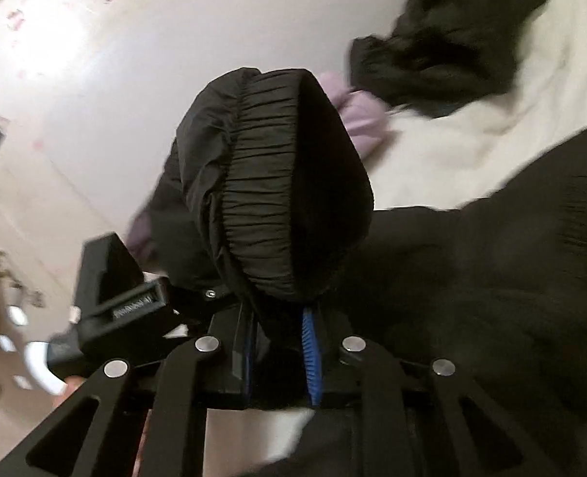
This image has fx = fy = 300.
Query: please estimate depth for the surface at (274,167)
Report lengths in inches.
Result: ~3.5 in
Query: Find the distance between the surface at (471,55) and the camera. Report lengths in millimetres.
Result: ~276 mm
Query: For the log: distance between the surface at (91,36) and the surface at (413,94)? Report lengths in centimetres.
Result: ~78.6 cm
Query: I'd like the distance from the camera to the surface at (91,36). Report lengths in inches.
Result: ~20.3 in
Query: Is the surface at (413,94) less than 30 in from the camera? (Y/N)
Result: Y
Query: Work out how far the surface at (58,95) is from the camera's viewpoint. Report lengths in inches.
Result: ~21.3 in
